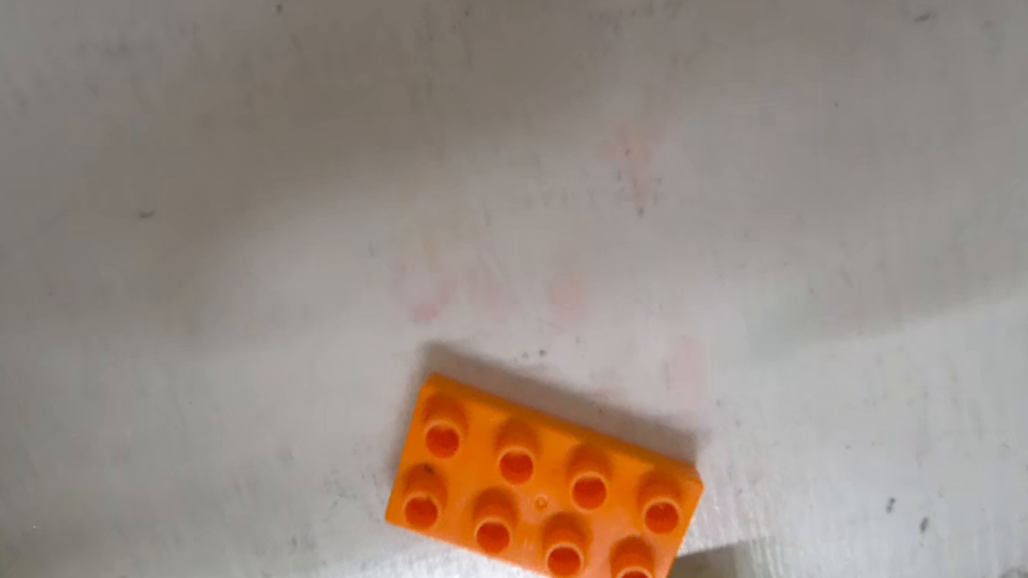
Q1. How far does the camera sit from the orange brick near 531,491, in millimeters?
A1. 148mm

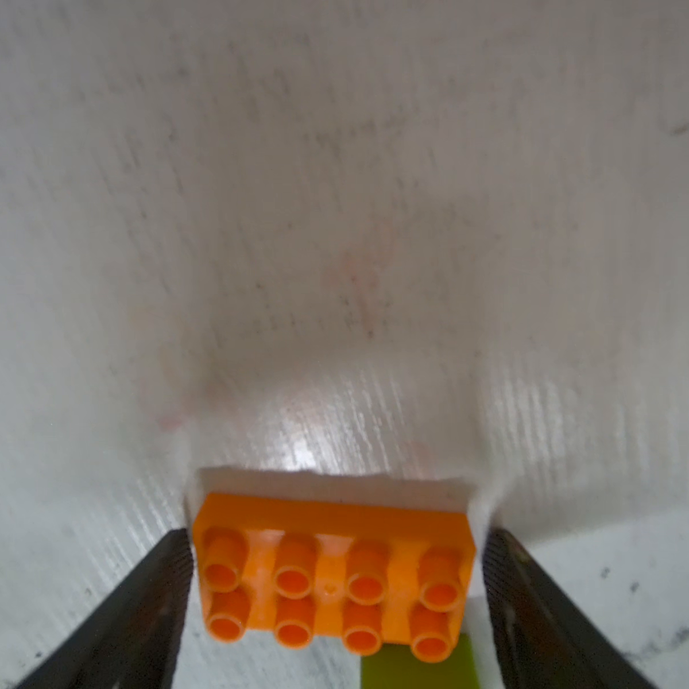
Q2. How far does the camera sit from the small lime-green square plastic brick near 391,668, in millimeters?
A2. 103mm

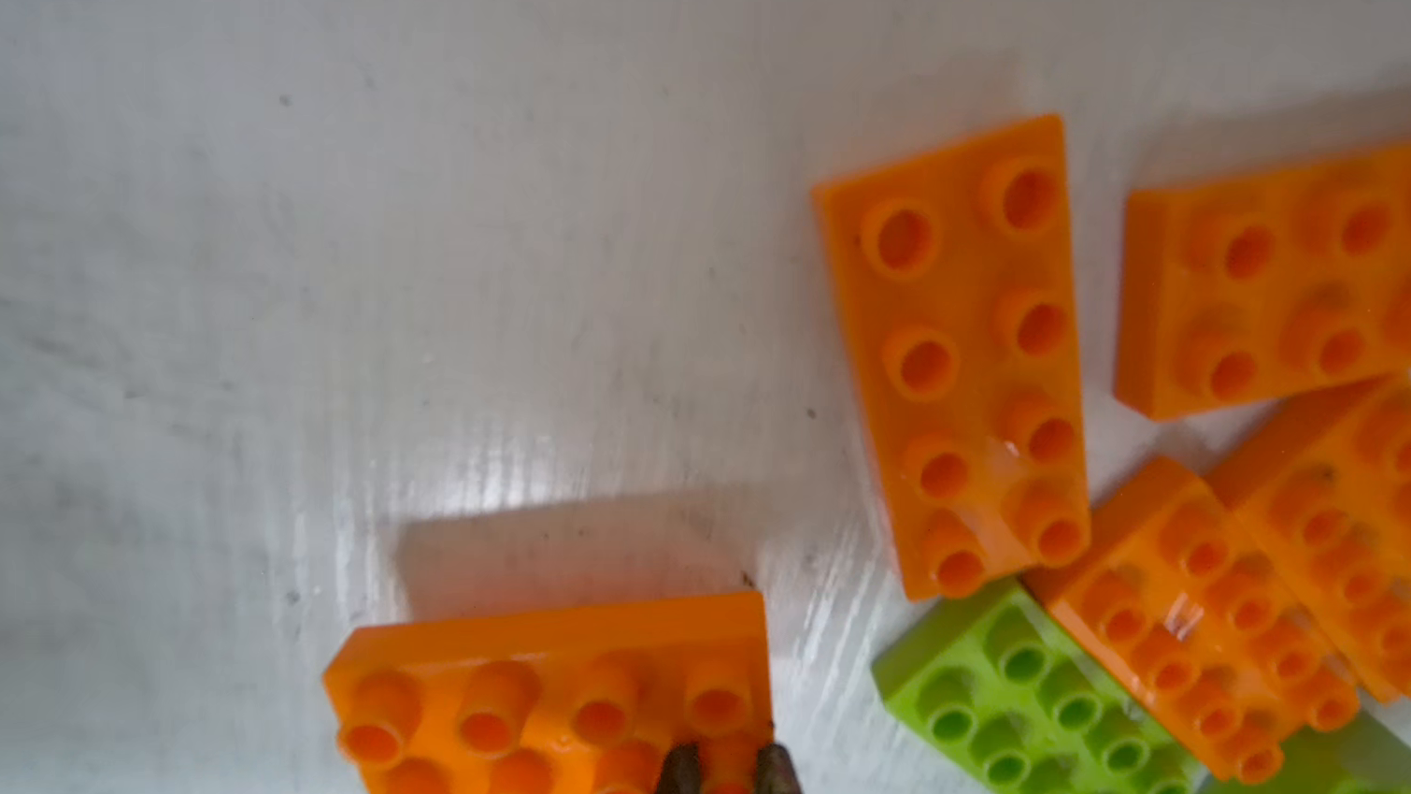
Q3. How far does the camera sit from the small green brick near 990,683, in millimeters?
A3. 114mm

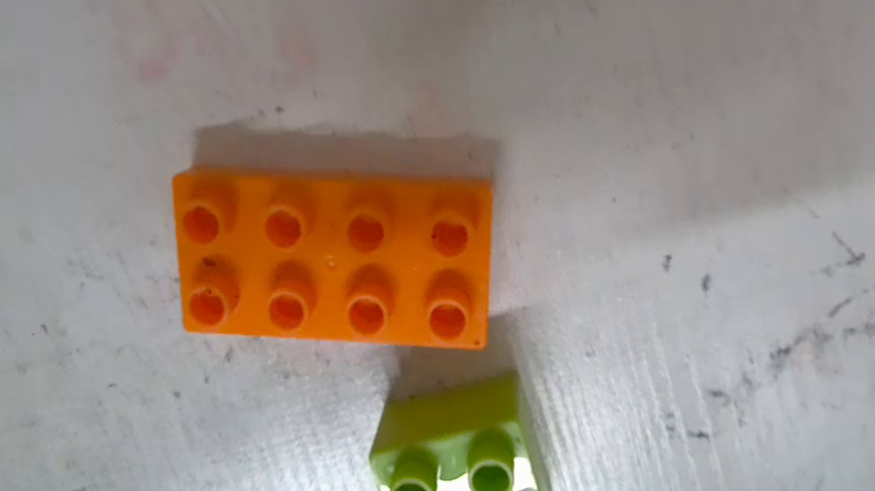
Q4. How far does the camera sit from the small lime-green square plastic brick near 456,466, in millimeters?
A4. 136mm

